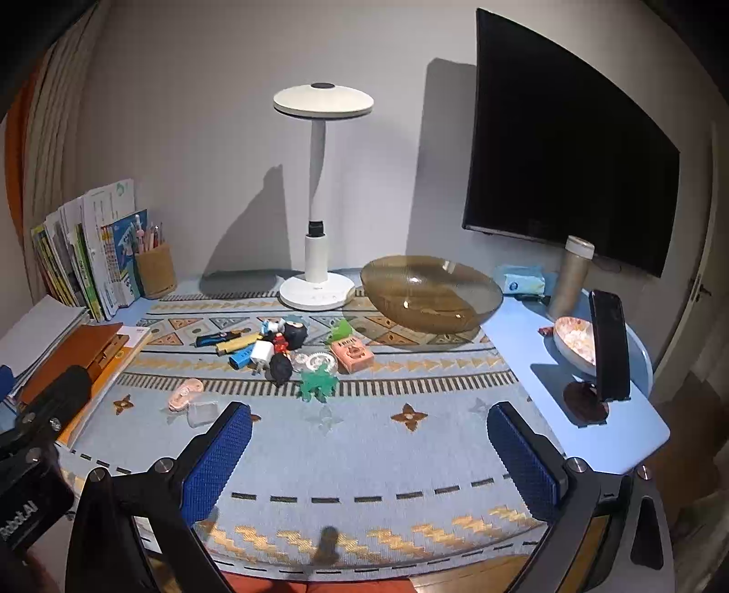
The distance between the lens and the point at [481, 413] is 328 mm.
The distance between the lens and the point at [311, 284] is 587 mm.
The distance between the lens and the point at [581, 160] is 441 mm.
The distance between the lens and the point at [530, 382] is 381 mm.
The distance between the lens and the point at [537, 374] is 397 mm.
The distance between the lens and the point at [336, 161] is 536 mm.
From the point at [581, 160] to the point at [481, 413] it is 633 mm.
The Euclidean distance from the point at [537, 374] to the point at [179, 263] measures 839 mm.
